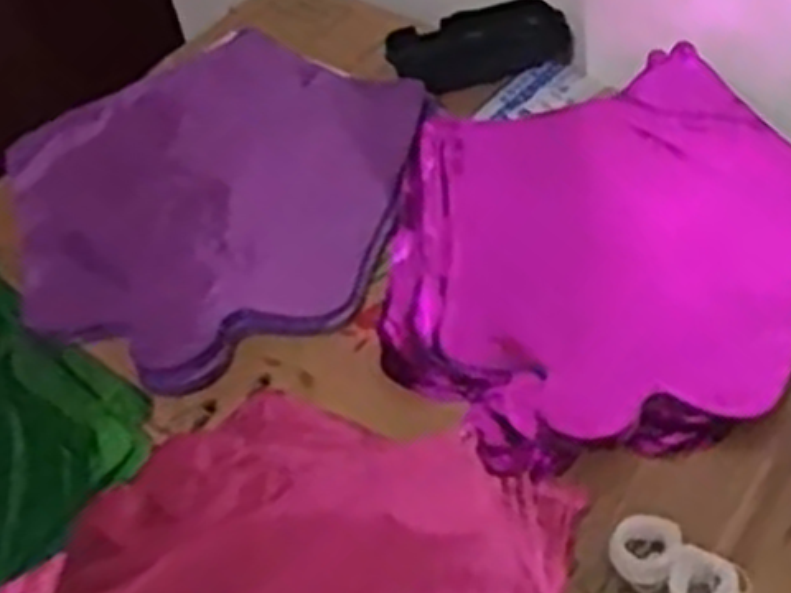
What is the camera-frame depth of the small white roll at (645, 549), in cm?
50.2
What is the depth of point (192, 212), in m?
0.66
